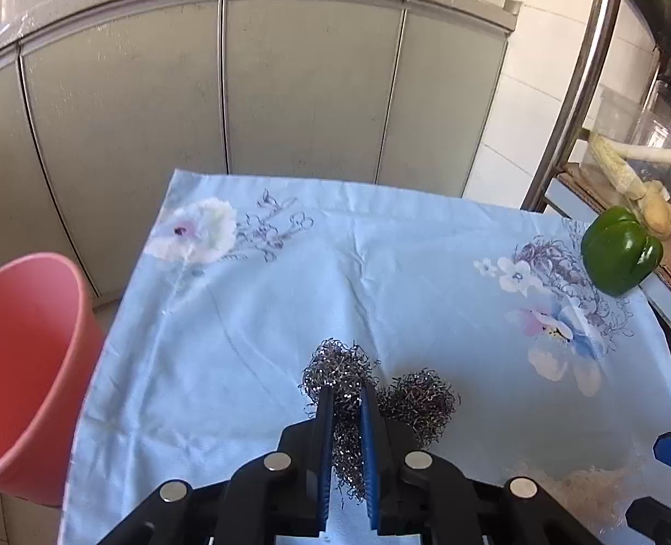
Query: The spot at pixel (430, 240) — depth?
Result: 11.4 inches
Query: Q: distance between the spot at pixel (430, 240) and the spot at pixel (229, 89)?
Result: 21.0 inches
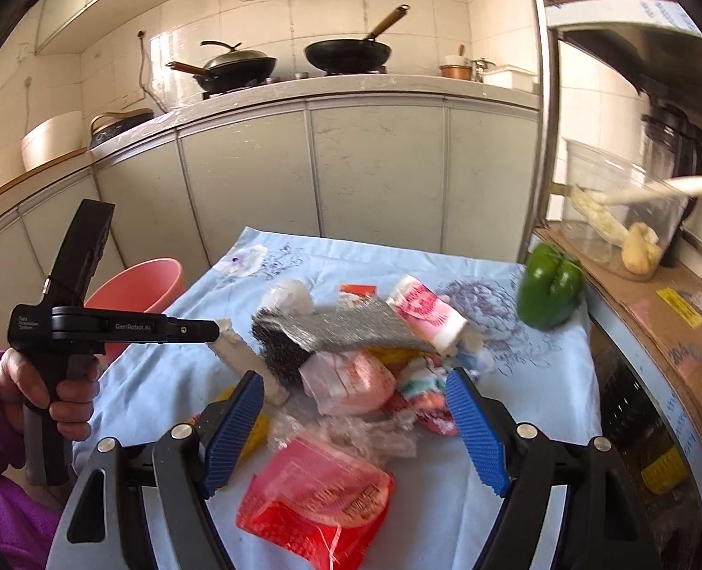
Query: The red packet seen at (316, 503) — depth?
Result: 5.0 inches
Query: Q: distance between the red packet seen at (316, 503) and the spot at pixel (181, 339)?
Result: 6.3 inches
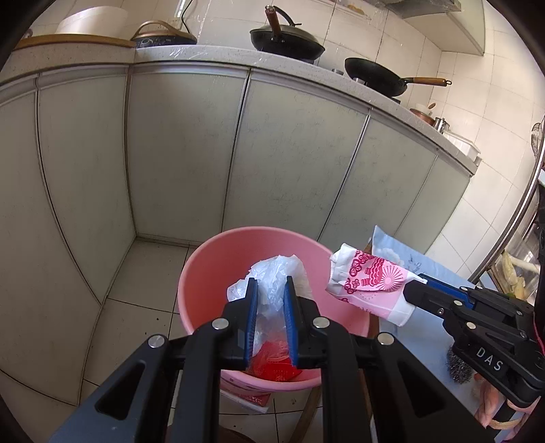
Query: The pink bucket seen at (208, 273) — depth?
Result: 10.3 inches
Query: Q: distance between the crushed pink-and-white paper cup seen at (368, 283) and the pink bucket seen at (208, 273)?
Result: 7.6 inches
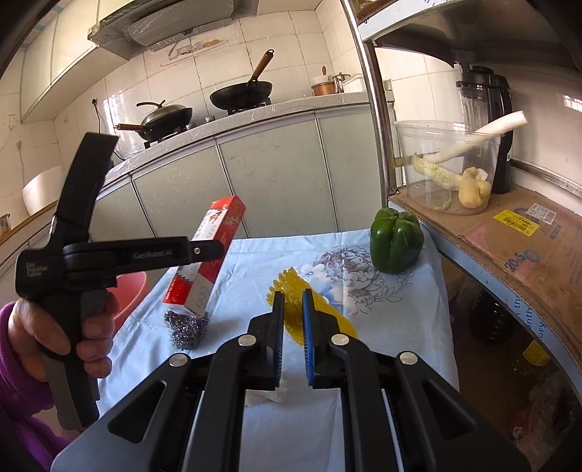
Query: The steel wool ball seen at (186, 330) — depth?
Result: 10.0 inches
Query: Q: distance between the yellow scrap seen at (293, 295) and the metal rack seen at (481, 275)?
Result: 11.3 inches
